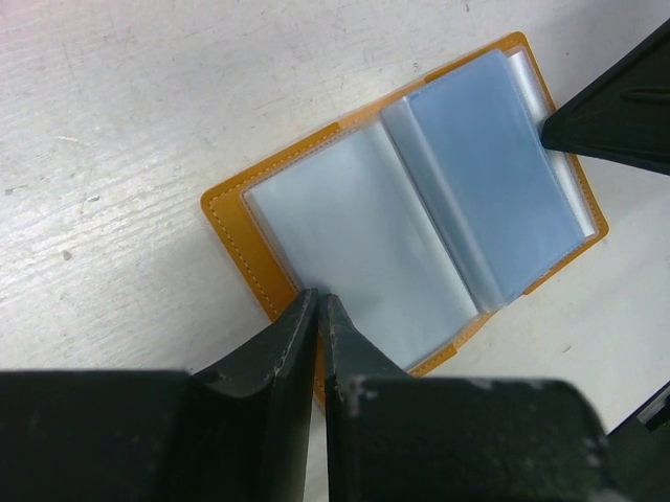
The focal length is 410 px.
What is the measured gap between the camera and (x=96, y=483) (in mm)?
29

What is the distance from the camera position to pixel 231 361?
8.5 cm

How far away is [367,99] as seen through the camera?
0.531 ft

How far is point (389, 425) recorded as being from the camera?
31mm

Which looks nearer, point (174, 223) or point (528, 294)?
point (174, 223)

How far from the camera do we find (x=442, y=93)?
16.4cm

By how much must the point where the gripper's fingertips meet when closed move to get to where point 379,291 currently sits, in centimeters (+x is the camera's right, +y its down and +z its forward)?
(2.3, -0.3, 1.3)

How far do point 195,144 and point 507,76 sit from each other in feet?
0.43

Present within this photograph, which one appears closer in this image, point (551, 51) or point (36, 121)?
point (36, 121)

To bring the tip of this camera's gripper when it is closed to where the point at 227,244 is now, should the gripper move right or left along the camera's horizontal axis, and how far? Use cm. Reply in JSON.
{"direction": "left", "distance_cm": 3.2}

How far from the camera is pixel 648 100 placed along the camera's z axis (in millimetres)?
140

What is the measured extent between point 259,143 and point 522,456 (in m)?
0.14

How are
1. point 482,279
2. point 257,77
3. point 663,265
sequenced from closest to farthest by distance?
point 257,77 < point 482,279 < point 663,265

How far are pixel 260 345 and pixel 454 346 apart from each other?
11.1cm

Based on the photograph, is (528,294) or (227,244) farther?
(528,294)

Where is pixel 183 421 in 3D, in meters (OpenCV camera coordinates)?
(-0.014, 0.016, 0.039)

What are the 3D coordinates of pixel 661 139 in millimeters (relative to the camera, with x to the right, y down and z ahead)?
(113, -40, 140)

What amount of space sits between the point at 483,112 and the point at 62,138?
0.509ft

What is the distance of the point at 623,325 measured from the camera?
0.21 m

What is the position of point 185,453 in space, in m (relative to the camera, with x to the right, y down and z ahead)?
(-0.014, 0.019, 0.040)

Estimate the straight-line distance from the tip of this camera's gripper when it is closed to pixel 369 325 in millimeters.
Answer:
25

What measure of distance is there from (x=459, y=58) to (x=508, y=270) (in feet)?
0.30

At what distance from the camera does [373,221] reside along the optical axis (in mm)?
162

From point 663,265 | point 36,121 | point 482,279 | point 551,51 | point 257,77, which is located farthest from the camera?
point 663,265

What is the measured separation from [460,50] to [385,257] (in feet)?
0.31

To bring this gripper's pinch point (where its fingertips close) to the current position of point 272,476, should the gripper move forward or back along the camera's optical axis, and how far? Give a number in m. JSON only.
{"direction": "back", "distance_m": 0.077}

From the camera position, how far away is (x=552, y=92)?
19.2 centimetres
